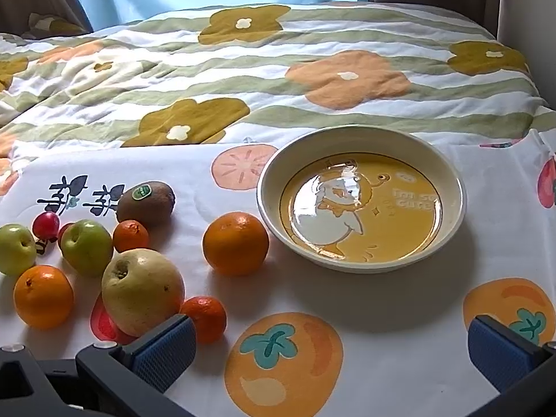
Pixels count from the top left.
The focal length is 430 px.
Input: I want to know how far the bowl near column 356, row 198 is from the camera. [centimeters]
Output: 42.8 cm
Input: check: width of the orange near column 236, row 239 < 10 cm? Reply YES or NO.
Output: YES
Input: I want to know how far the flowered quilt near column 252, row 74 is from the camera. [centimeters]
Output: 98.1 cm
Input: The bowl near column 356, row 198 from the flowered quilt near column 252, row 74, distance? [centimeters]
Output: 67.9 cm
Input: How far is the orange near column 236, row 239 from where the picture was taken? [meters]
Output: 0.348 m
